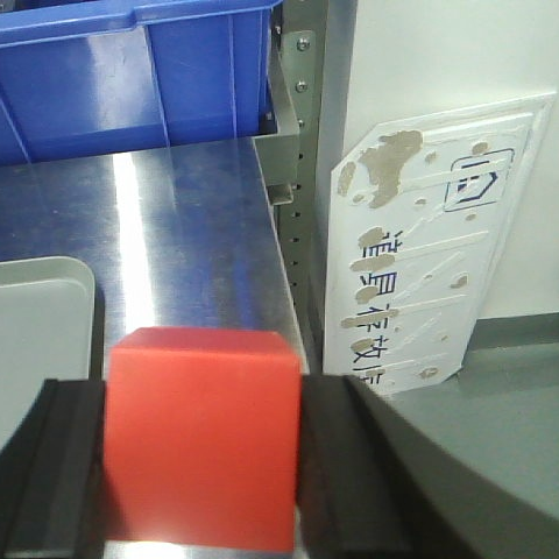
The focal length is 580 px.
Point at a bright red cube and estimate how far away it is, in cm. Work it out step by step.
Pixel: (202, 438)
Edge pixels: (104, 433), (298, 442)
Apparent span = sqrt((298 - 104)^2 + (442 - 433)^2) = 194 px
Actual span: about 3.2 cm
Depth = focal length * actual span / apparent span = 580 * 3.2 / 194 = 9.6 cm
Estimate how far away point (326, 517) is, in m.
0.08
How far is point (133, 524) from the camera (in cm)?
9.7
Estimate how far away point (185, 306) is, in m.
0.40
